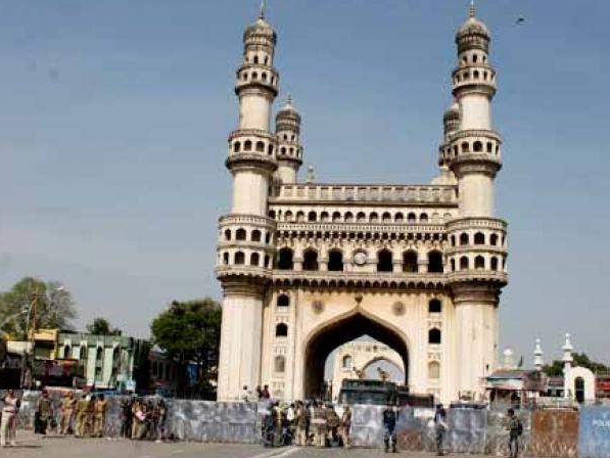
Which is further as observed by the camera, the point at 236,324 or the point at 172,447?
the point at 236,324

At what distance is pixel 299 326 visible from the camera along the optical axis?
54.8 m

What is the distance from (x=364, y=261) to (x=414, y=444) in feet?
83.1

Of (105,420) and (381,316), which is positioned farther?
(381,316)

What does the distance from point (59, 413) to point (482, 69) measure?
36.1 metres

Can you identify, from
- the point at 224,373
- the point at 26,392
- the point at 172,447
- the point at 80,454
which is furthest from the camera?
the point at 224,373

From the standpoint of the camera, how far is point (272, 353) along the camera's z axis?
179 feet

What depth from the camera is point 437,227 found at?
5514 cm

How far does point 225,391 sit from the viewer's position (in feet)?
171

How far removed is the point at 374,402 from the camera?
39709 millimetres

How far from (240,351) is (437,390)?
1204 centimetres

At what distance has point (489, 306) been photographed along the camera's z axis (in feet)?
171

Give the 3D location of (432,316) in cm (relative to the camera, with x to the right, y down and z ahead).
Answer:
(781, 534, 5428)

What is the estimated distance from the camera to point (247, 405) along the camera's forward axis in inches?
1213

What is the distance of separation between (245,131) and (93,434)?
1155 inches

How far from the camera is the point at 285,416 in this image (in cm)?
3120

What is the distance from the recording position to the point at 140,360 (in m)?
77.2

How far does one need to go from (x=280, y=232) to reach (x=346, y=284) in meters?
5.43

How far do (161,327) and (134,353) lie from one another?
4304 millimetres

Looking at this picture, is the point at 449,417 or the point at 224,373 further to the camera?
the point at 224,373

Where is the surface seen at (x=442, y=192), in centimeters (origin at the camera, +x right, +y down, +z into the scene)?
(877, -231, 5646)

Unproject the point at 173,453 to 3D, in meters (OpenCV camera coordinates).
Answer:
(-3.52, 6.00, 23.64)

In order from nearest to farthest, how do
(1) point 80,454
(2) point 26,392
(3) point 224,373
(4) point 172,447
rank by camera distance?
(1) point 80,454 → (4) point 172,447 → (2) point 26,392 → (3) point 224,373
